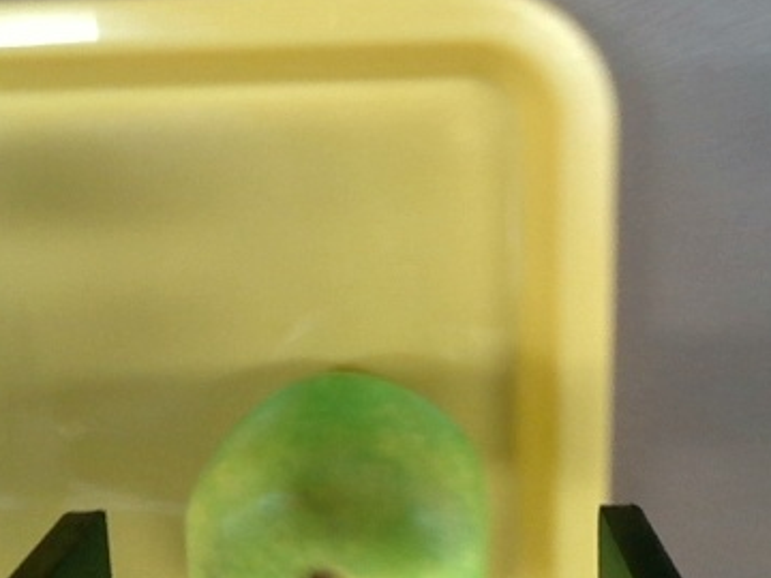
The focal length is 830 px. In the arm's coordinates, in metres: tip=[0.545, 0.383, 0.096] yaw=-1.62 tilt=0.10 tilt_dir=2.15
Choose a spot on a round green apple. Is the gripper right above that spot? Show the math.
Round green apple: pixel (335, 516)
Spot straight below the gripper: (382, 416)
Gap right in the picture ≈ -0.009 m
Gap up in the picture ≈ -0.016 m
Picture right, in the arm's axes = (cos(yaw), sin(yaw)) = (cos(-1.62), sin(-1.62)) = (-0.049, -0.999)
Picture up, in the arm's axes = (-sin(yaw), cos(yaw)) = (0.999, -0.049)
Move = gap right × picture right + gap up × picture up = -0.009 × (-0.049, -0.999) + (-0.016) × (0.999, -0.049) = (-0.016, 0.010) m
Goal = tip + move = (0.545, 0.383) + (-0.016, 0.010) = (0.529, 0.393) m
Distance to move = √((-0.016)² + 0.010²) = 0.019 m
Lined up (within 0.02 m)? 0.019 < 0.02, so yes
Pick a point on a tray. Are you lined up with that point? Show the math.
Tray: pixel (35, 238)
Spot straight below the gripper: (382, 416)
Gap right in the picture ≈ -0.111 m
Gap up in the picture ≈ 0.040 m
Picture right, in the arm's axes = (cos(yaw), sin(yaw)) = (cos(-1.62), sin(-1.62)) = (-0.049, -0.999)
Picture up, in the arm's axes = (-sin(yaw), cos(yaw)) = (0.999, -0.049)
Move = gap right × picture right + gap up × picture up = -0.111 × (-0.049, -0.999) + 0.040 × (0.999, -0.049) = (0.045, 0.109) m
Goal = tip + move = (0.545, 0.383) + (0.045, 0.109) = (0.590, 0.492) m
Distance to move = √(0.045² + 0.109²) = 0.118 m
Lined up (within 0.02 m)? 0.118 ≥ 0.02, so no
